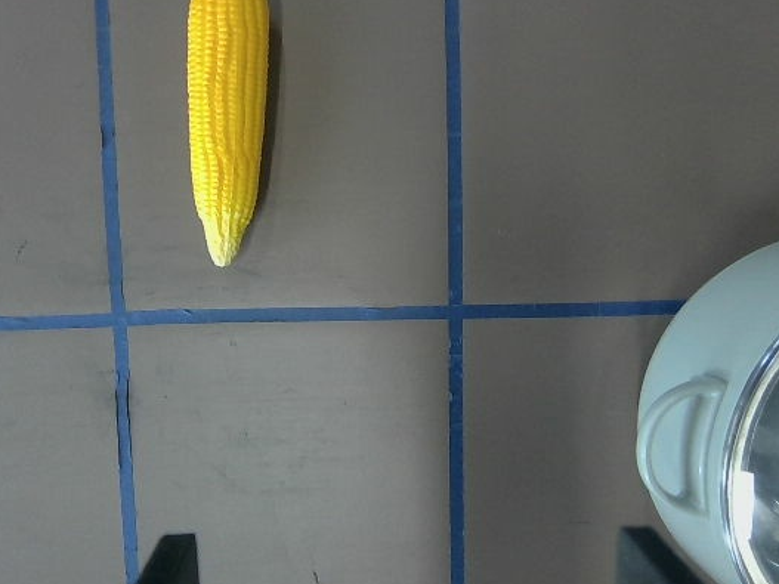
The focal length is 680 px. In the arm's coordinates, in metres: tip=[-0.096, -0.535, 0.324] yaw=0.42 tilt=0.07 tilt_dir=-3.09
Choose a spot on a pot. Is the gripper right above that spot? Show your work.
Pot: at (726, 430)
Spot straight below the gripper: (397, 346)
Error right in the picture ≈ 0.166 m
Error up in the picture ≈ -0.025 m
Picture right, in the arm's axes = (cos(yaw), sin(yaw)) = (cos(0.42), sin(0.42)) = (0.913, 0.408)
Picture up, in the arm's axes = (-sin(yaw), cos(yaw)) = (-0.408, 0.913)
Move = error right × picture right + error up × picture up = 0.166 × (0.913, 0.408) + (-0.025) × (-0.408, 0.913) = (0.162, 0.045) m
Target = tip + move = (-0.096, -0.535) + (0.162, 0.045) = (0.066, -0.490) m
Length of the move = √(0.162² + 0.045²) = 0.168 m
Lined up (within 0.02 m)? 0.168 ≥ 0.02, so no
